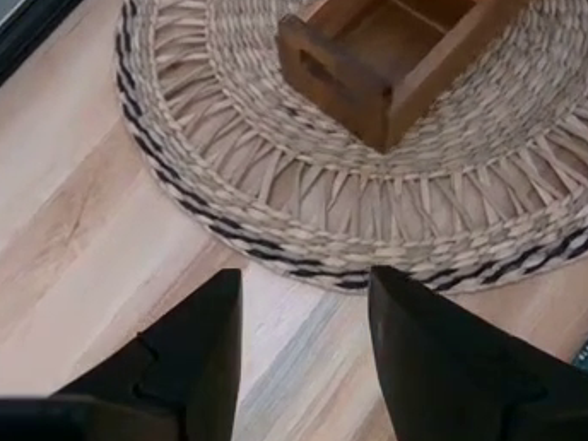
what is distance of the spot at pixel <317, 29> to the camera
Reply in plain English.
About 27.7 cm from the camera.
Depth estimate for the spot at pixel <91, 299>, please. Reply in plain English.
31.8 cm, roughly.
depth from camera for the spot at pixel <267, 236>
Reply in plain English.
31.3 cm.
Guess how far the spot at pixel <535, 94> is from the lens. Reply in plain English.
The depth is 32.3 cm.
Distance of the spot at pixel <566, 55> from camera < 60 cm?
yes
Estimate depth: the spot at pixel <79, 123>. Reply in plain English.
Approximately 35.5 cm.
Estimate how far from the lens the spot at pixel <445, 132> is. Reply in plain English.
About 32.1 cm from the camera.
